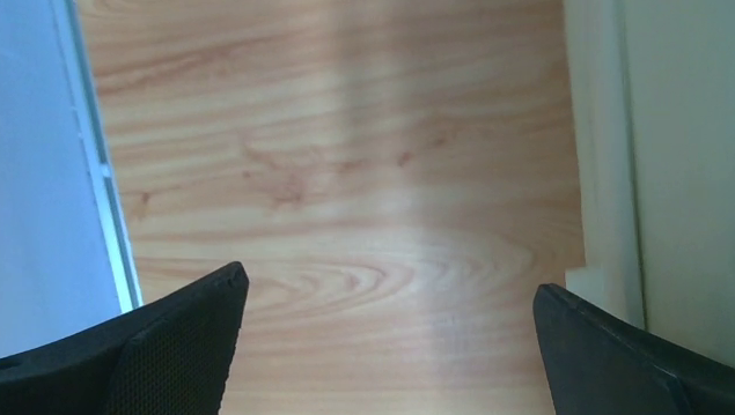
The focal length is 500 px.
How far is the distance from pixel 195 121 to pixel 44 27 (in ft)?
0.406

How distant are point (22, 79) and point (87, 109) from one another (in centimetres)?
3.7

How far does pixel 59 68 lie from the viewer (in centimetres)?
32.6

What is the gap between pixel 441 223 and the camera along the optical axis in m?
0.275

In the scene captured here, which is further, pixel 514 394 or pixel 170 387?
pixel 514 394

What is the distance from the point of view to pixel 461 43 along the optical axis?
25.6 cm

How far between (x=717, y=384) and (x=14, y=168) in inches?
13.77

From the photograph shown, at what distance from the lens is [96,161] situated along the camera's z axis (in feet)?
1.082

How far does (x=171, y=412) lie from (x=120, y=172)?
0.229 m

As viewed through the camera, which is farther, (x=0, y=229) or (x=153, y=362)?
(x=0, y=229)

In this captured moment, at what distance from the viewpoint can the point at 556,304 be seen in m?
0.129

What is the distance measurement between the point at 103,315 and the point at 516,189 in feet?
0.923

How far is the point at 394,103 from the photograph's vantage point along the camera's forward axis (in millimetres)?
268

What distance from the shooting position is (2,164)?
0.967 feet

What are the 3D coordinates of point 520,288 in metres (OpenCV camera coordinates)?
(0.085, 0.045, 0.273)

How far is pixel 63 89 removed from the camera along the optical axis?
0.327 meters

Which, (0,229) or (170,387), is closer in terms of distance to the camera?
(170,387)

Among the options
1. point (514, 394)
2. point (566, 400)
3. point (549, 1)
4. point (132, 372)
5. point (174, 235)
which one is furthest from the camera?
point (174, 235)

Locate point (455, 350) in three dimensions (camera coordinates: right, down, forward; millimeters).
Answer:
(52, 84, 287)

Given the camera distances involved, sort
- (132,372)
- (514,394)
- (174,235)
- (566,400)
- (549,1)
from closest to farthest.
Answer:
(132,372) < (566,400) < (549,1) < (514,394) < (174,235)

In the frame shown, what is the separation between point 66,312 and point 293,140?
0.612ft

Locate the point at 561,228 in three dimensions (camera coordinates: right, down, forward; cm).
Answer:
(10.4, 1.1, 26.3)

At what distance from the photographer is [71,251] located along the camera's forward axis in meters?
0.326
